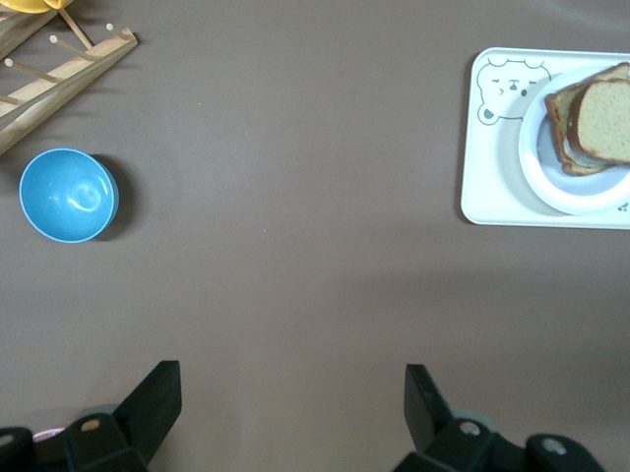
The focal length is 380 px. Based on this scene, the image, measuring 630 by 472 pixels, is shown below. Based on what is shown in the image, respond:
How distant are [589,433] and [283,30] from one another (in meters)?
0.83

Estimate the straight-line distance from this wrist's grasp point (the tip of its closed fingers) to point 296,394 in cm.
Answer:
52.0

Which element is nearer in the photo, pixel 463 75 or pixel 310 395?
pixel 463 75

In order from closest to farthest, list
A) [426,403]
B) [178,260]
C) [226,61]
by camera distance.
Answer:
[426,403] < [226,61] < [178,260]

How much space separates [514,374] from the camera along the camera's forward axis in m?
0.64

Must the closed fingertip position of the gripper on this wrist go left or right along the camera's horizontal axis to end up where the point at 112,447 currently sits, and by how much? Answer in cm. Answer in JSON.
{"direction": "left", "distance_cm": 4.2}

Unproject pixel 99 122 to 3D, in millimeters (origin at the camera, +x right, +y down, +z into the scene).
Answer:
(-334, -181, 580)

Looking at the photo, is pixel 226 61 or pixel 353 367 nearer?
pixel 226 61

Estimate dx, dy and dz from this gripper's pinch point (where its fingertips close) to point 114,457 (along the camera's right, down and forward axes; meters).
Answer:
(-0.037, -0.011, -0.076)

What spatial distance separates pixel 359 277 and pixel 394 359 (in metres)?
0.15

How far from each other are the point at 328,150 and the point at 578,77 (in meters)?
0.40

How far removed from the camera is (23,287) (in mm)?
611

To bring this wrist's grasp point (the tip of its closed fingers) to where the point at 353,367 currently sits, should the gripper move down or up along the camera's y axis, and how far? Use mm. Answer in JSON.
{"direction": "down", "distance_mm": 151}

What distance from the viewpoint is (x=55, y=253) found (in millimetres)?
605

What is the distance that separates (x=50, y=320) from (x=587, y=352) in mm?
891

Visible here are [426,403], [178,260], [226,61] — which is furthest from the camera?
[178,260]

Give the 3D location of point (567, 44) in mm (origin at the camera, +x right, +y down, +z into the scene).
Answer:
(381, -299, 578)

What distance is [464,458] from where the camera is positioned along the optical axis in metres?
0.09

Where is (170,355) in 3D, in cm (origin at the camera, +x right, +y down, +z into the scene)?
(-24.4, 19.1, 63.0)

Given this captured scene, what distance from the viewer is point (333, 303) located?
0.62 m

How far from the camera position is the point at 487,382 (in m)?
0.64

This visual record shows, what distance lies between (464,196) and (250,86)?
37.3cm

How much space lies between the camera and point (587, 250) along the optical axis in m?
0.62

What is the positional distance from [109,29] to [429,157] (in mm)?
494

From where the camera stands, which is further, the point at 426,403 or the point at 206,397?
the point at 206,397

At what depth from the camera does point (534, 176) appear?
0.60 metres

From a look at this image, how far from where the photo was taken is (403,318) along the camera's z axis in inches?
24.78
